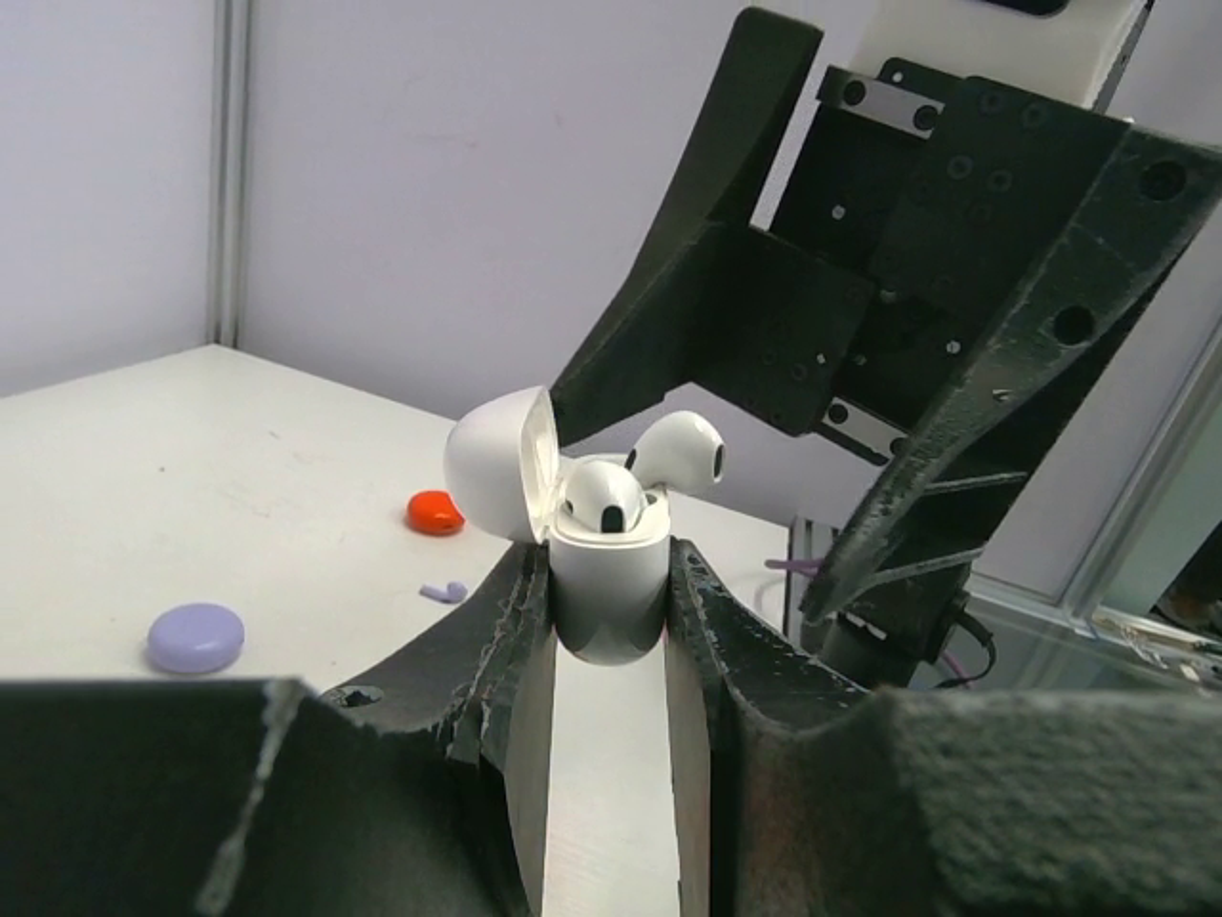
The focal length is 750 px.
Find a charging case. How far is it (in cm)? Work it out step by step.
Location: (503, 463)
Opposite edges: (486, 404), (662, 628)
Size in pixels = √((662 - 486)² + (628 - 404)²) = 285 px
Actual size ≈ 4.9 cm
Distance from the camera = focal length · actual size / size in pixels = 750 · 4.9 / 285 = 12.9 cm
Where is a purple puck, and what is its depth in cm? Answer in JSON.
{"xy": [197, 639], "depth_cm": 42.0}
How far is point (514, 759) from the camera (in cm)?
8.4
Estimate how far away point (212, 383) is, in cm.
78.0
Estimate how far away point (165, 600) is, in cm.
46.9
